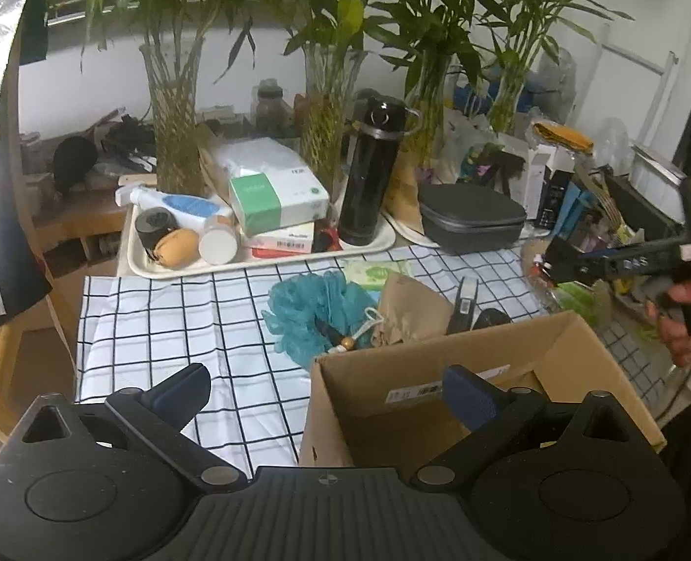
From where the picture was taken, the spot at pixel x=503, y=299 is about 57 cm away.
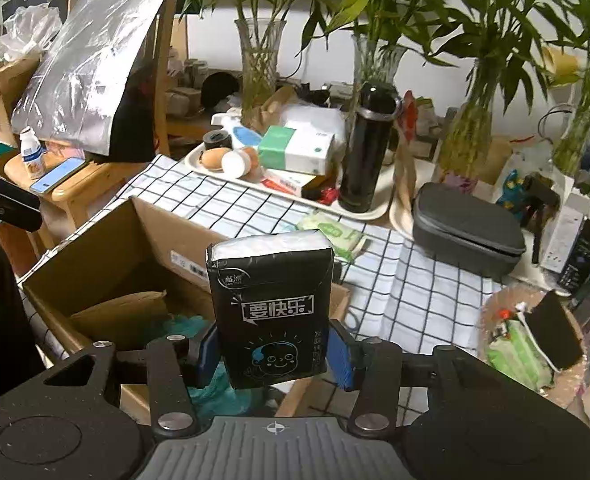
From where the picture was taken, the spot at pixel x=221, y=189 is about 65 cm away.
